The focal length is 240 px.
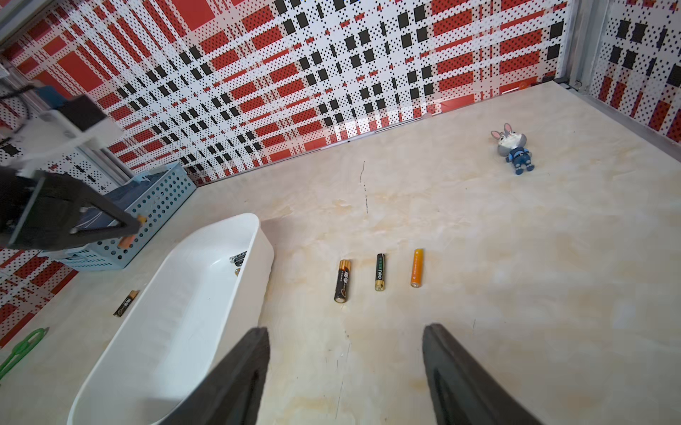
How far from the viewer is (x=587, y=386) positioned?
0.549 ft

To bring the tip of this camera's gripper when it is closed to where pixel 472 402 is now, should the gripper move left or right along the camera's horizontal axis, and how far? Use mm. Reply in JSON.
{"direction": "right", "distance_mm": 36}

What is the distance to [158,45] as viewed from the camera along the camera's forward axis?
0.54 metres

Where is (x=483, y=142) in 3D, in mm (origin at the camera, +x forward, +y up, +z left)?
(387, 102, -228)

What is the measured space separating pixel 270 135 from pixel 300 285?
1.527ft

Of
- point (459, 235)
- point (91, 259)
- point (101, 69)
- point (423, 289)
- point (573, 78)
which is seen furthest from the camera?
point (101, 69)

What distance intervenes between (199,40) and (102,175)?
21.24 inches

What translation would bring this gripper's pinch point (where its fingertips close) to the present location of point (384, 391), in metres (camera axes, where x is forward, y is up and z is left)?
(0.112, -0.097, -0.036)

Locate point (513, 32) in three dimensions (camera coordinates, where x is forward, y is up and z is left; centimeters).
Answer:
(44.9, 31.2, -32.2)

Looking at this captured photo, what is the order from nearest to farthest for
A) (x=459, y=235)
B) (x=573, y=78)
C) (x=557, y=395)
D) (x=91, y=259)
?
(x=557, y=395) → (x=459, y=235) → (x=573, y=78) → (x=91, y=259)

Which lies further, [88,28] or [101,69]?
[101,69]

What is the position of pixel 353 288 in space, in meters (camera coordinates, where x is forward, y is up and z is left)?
(0.288, -0.089, -0.013)

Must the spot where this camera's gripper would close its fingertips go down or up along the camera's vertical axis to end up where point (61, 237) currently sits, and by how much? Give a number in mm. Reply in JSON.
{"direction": "up", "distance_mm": 25}

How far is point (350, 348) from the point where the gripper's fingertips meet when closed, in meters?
0.17

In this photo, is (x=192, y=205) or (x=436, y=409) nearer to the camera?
(x=436, y=409)

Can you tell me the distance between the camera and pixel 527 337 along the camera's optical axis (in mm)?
198

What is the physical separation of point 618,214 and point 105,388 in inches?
21.98

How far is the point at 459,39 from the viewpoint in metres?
0.47

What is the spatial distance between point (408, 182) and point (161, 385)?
41.6cm

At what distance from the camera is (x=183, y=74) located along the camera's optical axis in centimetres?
57.4

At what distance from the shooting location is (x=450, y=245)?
28.1 cm

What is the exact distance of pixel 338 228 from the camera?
0.37 metres

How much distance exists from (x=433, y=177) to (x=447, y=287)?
17.6 centimetres

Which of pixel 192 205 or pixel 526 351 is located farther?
pixel 192 205

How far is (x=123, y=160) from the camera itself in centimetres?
76.4

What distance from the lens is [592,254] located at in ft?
0.73

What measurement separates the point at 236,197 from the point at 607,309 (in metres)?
0.62
